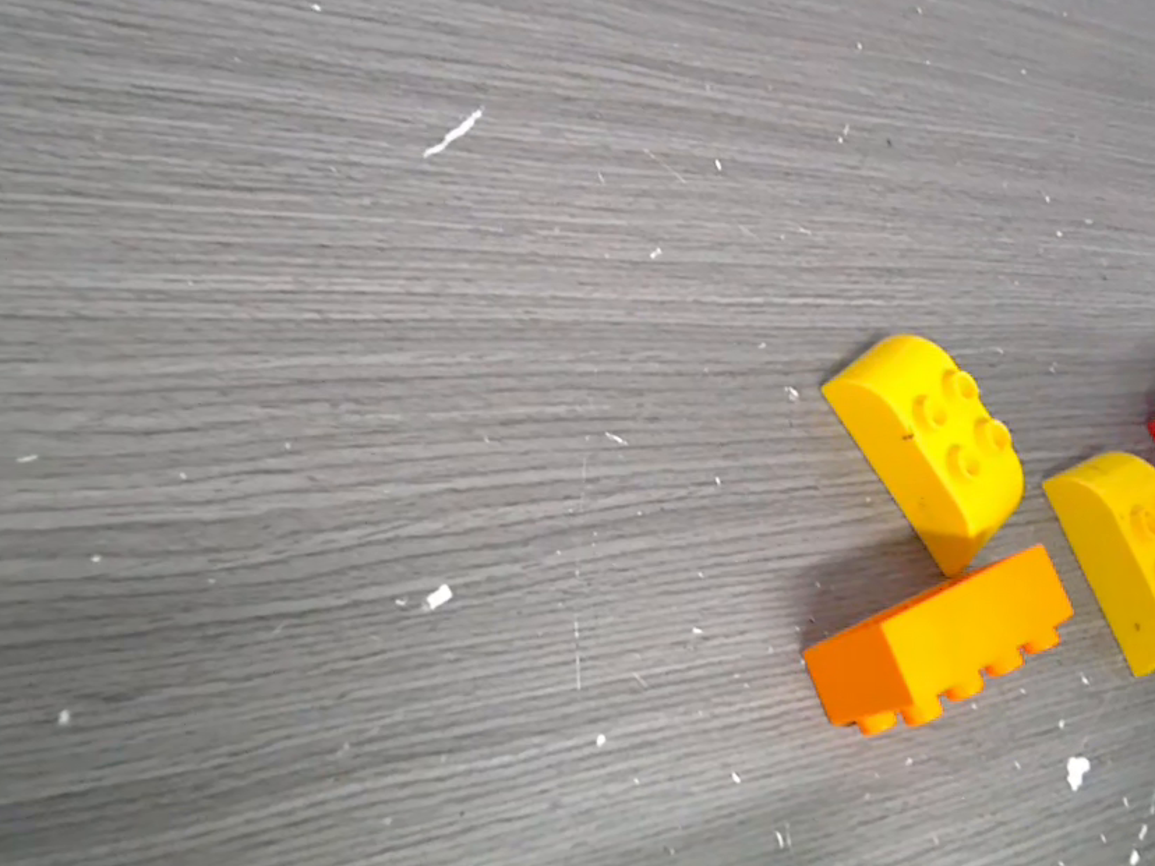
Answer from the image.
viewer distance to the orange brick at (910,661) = 214 mm
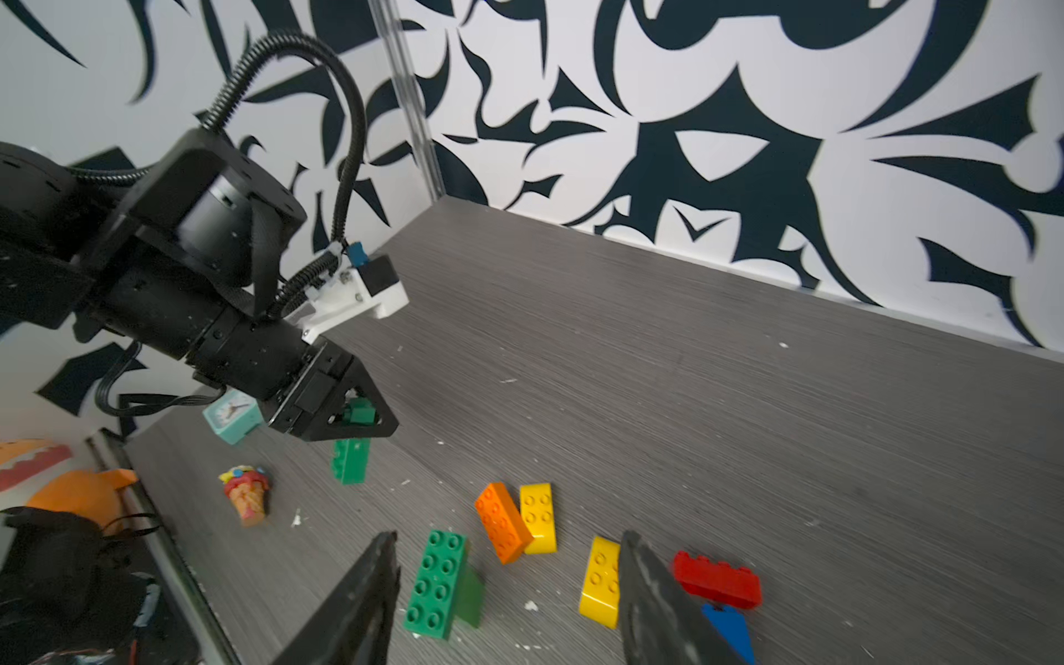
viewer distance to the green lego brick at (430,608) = 272 mm
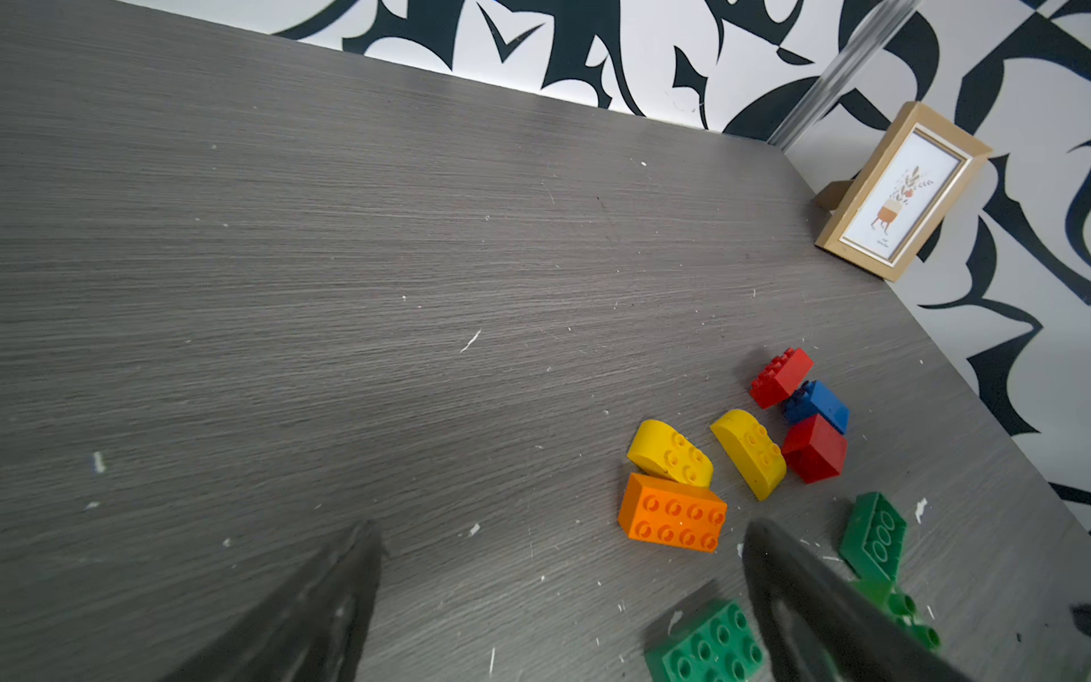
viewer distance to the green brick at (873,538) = 300 mm
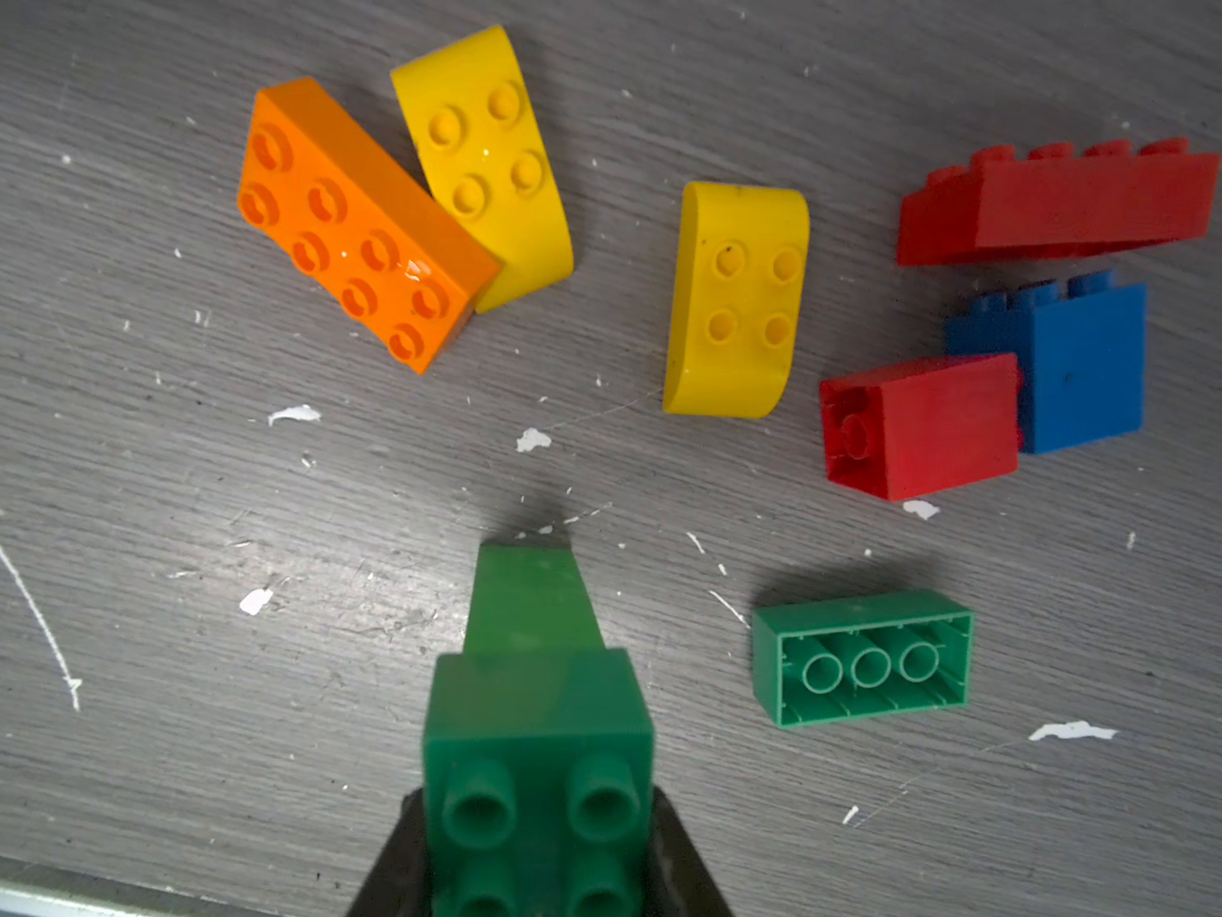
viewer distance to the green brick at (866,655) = 183 mm
